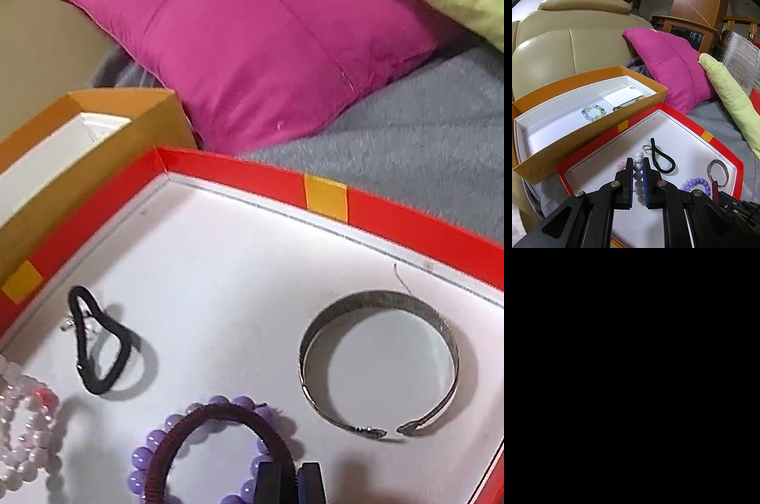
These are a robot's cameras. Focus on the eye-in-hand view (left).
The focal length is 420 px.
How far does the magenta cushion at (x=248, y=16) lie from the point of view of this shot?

12.0 inches

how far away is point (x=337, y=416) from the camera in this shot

5.6 inches

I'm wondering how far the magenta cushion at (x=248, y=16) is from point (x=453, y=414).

12.4 inches

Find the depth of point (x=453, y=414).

5.2 inches

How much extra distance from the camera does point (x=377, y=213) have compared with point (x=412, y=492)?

2.9 inches

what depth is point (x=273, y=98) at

11.9 inches

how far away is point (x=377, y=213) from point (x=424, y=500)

4.9 inches

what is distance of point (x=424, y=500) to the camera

4.4 inches

